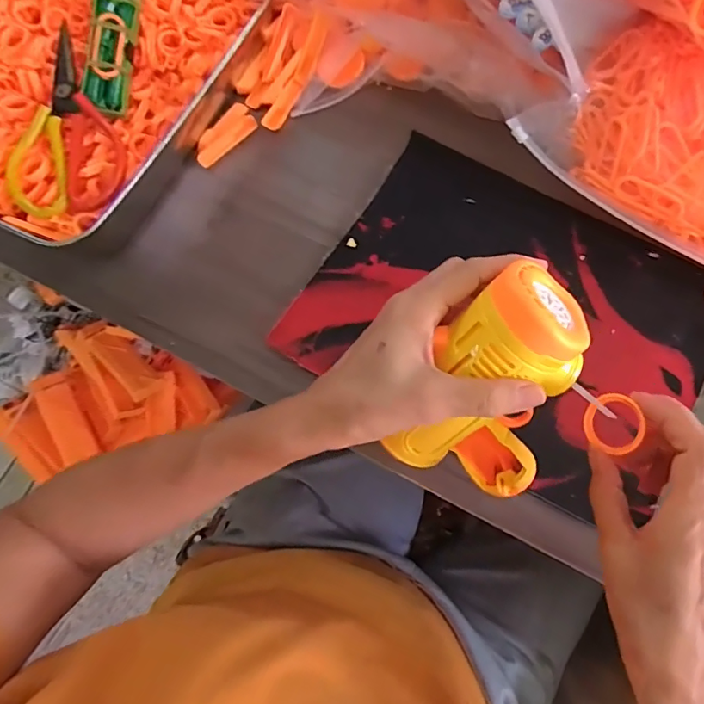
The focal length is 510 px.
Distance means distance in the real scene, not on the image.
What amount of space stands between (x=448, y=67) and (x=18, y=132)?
0.36 m

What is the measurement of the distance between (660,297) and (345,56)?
34.8 centimetres

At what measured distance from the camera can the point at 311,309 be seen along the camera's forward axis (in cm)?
43.2

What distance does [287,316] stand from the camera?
43.0cm

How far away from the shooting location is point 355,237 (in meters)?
0.44

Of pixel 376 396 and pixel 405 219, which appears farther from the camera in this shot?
pixel 405 219

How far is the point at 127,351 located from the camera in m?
0.60

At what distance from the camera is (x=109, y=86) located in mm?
457

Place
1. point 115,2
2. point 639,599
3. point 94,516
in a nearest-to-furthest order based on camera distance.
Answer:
point 639,599 → point 94,516 → point 115,2

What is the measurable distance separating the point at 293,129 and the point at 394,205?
0.13 metres

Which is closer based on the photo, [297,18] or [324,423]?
[324,423]

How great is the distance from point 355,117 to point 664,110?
10.40 inches

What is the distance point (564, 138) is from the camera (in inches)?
14.77

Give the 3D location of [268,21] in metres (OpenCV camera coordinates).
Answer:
(-0.071, -0.304, 0.477)

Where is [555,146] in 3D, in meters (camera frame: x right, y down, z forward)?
(0.165, -0.165, 0.379)

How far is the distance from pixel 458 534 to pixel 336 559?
19.3 cm

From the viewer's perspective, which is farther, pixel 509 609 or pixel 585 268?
pixel 509 609

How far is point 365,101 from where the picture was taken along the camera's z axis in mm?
470

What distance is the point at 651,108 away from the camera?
13.14 inches

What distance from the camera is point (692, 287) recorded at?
371 millimetres

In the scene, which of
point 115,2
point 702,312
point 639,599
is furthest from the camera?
point 115,2

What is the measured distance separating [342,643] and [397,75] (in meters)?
0.45

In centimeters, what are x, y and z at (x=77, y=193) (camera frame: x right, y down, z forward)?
(-20.5, -12.5, 43.7)
